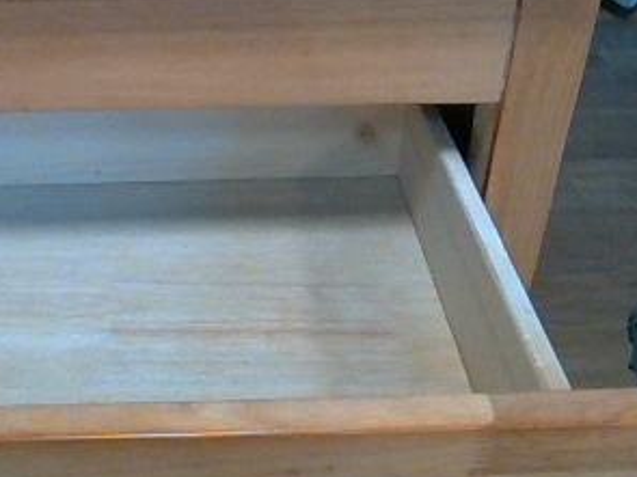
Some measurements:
> The surface at 221,18 — depth (millimetres)? Answer in a sentence.
Its depth is about 376 millimeters.
> Quick one: the surface at 98,393 or the surface at 68,456, which is farther out from the camera? Answer in a sentence.
The surface at 98,393 is deeper.
> Which is the more distant of the surface at 46,383 and the surface at 618,162? Answer in a sentence.
The surface at 618,162 is deeper.
> Please tell me the depth of the surface at 502,320 as seen from the camera. Report lengths in millimetres. Tell me briefly.
Around 376 millimeters.
